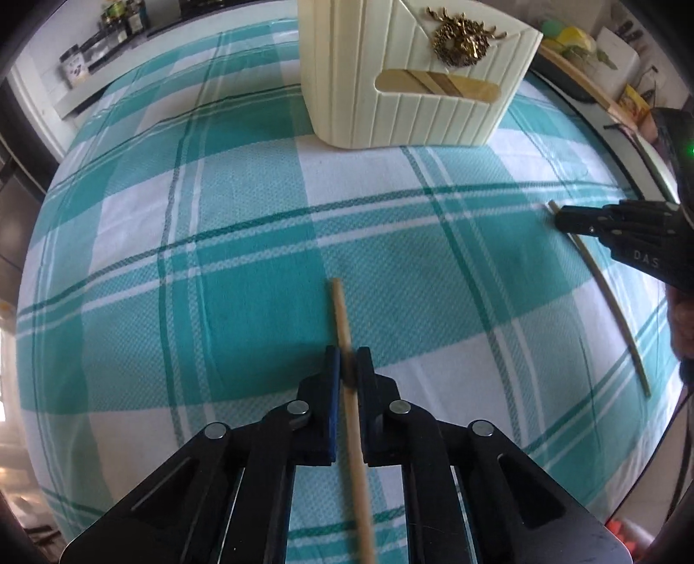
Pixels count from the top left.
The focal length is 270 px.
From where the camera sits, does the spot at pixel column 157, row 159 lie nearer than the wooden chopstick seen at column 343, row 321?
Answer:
No.
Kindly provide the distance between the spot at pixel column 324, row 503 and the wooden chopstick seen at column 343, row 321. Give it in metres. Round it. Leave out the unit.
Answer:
0.09
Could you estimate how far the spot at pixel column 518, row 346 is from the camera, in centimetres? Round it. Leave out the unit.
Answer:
13
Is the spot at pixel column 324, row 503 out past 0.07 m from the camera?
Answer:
Yes.
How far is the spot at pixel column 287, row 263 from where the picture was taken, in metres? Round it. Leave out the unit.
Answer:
0.14
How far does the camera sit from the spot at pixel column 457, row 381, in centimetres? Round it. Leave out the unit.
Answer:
12
